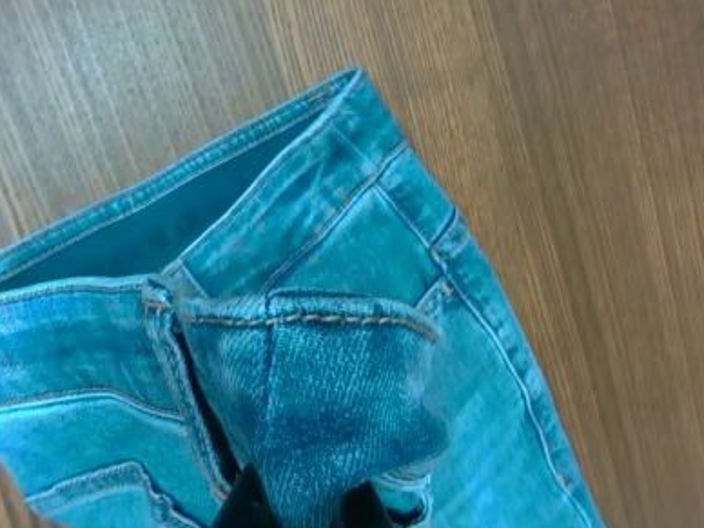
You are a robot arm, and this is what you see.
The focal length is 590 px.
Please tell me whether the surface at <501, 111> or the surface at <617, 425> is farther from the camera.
surface at <617, 425>
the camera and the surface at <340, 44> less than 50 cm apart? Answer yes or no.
yes
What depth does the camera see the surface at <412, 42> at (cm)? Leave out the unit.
28.0
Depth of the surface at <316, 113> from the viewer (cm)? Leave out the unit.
26.5
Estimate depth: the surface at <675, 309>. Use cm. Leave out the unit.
35.6
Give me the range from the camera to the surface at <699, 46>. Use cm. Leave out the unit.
34.6
